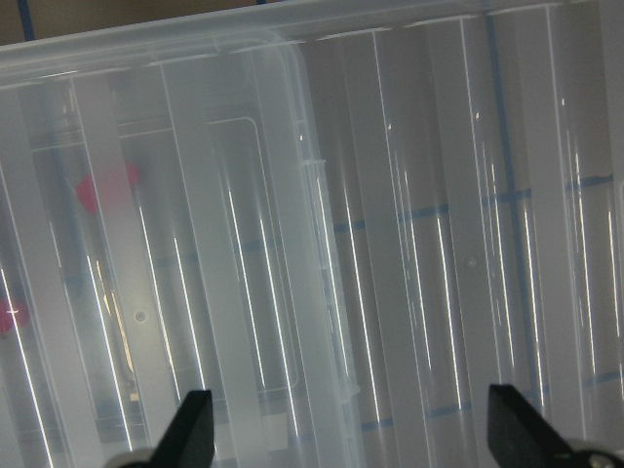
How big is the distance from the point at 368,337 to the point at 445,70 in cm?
31.2

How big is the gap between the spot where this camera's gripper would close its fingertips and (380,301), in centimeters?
36.7

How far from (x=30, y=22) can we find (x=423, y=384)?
22.96 inches

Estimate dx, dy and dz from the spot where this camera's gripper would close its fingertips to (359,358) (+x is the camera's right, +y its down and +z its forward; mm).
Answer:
(38, 89, 368)

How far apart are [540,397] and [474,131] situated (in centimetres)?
33.0

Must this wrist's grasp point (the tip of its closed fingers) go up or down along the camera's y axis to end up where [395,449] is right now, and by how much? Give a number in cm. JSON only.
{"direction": "down", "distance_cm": 20.5}

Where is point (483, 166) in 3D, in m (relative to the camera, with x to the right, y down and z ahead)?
(0.186, -0.073, 0.507)

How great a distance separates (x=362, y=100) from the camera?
19.37 inches

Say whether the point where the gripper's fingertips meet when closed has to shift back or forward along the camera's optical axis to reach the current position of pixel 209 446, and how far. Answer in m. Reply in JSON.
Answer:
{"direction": "back", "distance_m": 0.021}

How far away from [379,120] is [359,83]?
0.149ft

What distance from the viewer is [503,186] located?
1.678 feet

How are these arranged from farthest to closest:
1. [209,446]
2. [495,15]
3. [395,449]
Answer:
[395,449], [495,15], [209,446]

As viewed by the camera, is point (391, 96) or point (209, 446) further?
point (391, 96)

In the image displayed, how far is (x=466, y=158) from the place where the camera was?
50.6 cm

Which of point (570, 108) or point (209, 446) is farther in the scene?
point (570, 108)

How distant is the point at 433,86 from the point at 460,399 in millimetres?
367

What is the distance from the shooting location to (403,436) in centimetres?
54.2

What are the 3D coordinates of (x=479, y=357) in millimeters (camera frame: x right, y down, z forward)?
(192, 150, 535)

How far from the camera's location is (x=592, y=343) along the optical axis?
0.540m

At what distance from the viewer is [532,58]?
49.5 centimetres

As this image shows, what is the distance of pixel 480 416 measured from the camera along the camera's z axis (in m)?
0.544

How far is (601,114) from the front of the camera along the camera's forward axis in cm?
50.7

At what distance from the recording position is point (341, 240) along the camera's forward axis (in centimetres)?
51.0

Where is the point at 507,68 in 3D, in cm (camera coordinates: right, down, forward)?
(20.9, -17.9, 49.5)

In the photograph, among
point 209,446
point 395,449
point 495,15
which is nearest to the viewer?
point 209,446

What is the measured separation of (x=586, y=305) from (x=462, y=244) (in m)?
0.170

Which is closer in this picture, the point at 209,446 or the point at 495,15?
the point at 209,446
